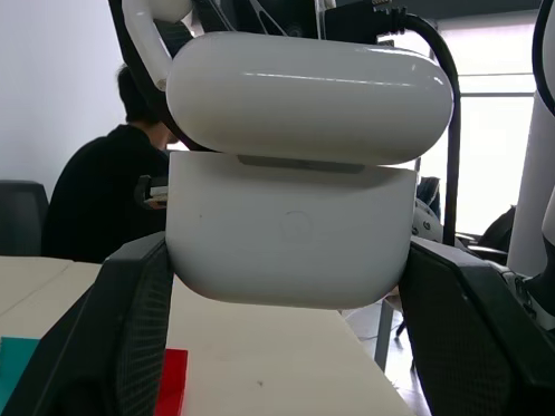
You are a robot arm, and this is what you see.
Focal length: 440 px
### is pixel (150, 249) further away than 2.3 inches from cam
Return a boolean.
True

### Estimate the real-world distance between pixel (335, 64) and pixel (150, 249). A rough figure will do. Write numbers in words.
Two inches

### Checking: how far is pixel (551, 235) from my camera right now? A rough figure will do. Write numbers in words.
Twelve inches

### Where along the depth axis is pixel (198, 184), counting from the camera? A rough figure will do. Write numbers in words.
Three inches

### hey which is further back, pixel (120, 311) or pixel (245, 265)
Pixel (245, 265)

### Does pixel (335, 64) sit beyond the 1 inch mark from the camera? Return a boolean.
True

